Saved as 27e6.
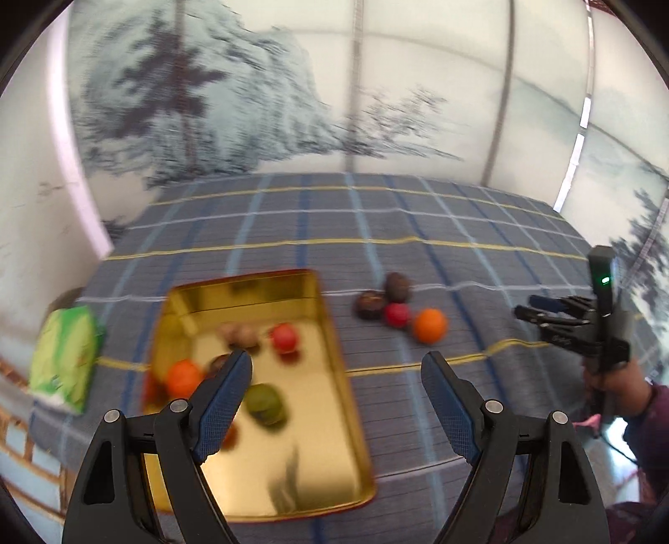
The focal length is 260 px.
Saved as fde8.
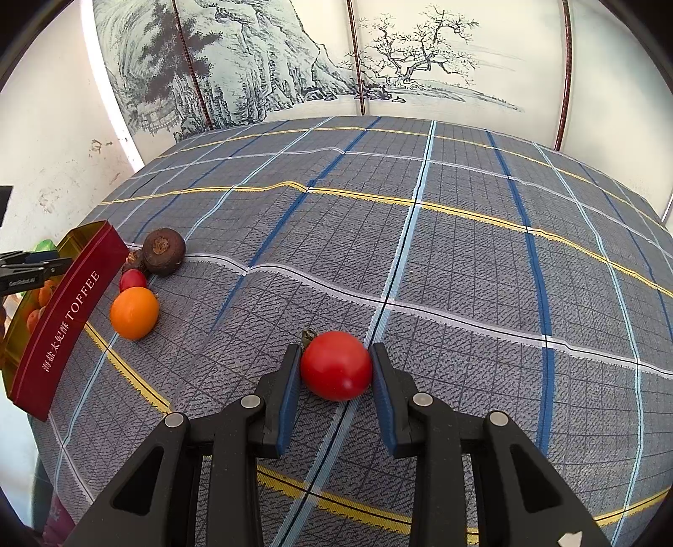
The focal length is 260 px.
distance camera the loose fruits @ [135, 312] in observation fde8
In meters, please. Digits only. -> 0.138
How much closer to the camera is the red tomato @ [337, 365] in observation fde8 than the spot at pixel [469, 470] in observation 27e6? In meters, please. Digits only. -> 0.067
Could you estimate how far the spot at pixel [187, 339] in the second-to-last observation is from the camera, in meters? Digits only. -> 0.258
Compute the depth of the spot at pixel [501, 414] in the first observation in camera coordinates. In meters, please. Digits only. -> 0.064
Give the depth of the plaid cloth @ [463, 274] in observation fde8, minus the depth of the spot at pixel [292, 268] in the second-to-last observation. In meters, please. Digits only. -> -0.198
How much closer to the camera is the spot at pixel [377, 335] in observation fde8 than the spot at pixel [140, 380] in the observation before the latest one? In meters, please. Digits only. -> 0.077
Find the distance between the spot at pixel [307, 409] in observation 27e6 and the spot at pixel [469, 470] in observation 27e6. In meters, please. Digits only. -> 0.166
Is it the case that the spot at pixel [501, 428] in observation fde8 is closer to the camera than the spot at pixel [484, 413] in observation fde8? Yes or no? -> Yes.
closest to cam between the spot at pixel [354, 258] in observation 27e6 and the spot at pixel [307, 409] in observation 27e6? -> spot at pixel [307, 409] in observation 27e6
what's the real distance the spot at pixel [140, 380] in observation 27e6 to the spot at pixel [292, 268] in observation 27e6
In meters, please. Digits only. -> 0.249
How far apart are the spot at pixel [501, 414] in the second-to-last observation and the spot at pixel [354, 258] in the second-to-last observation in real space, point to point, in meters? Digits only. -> 0.320
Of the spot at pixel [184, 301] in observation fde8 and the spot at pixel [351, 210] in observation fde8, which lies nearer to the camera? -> spot at pixel [184, 301] in observation fde8
